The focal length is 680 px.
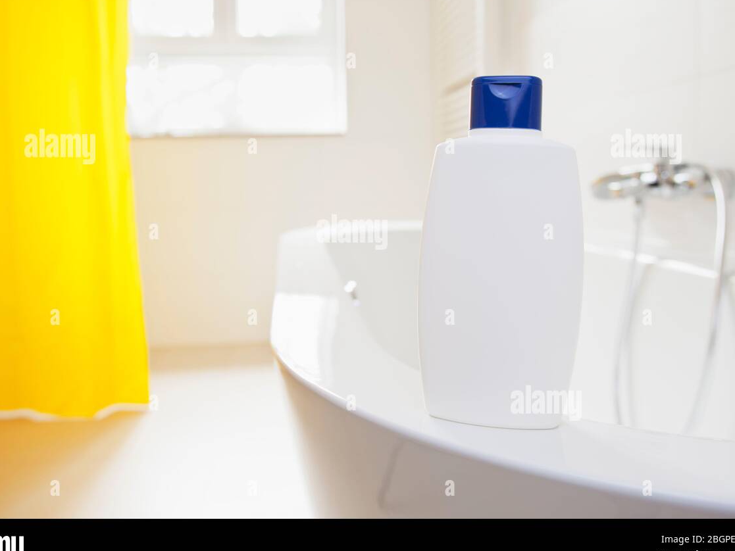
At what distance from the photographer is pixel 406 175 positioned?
2985mm

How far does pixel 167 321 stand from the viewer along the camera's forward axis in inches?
114

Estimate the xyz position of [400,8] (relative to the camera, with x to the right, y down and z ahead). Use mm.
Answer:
(142, -1155, 2913)

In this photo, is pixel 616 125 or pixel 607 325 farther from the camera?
pixel 616 125

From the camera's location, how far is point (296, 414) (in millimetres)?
643

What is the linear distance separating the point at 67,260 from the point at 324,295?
1277 millimetres

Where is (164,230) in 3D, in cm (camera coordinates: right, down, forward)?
(-87, -19, 286)

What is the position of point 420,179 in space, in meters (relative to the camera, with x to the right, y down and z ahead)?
(0.24, -0.43, 3.00)

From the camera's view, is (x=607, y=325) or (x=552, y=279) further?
(x=607, y=325)

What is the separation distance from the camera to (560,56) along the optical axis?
5.90 feet

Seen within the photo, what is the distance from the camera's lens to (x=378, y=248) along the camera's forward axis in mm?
1721

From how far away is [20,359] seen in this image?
1.92 metres

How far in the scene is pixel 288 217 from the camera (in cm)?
292

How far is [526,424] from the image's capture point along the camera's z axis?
44cm

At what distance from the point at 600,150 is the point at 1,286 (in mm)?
1662

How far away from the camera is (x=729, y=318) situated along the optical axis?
1036 mm

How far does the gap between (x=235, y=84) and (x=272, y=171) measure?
42 centimetres

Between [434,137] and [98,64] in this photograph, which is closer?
[98,64]

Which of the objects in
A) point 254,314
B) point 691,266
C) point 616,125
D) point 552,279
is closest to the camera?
point 552,279

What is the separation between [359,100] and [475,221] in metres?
2.59

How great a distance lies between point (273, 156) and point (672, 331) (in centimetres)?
205

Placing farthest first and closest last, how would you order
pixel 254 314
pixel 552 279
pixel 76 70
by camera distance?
pixel 254 314 > pixel 76 70 > pixel 552 279
